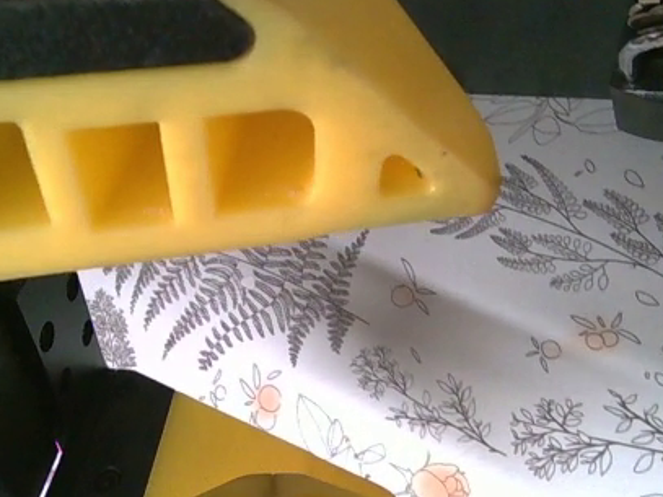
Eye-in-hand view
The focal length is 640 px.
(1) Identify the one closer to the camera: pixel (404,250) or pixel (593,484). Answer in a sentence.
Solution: Pixel (593,484) is closer.
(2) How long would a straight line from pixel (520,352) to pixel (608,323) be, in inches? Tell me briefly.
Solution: About 1.1 inches.
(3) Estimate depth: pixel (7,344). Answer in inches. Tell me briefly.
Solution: Maybe 4.5 inches.
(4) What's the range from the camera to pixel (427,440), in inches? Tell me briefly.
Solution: Close to 8.5 inches.
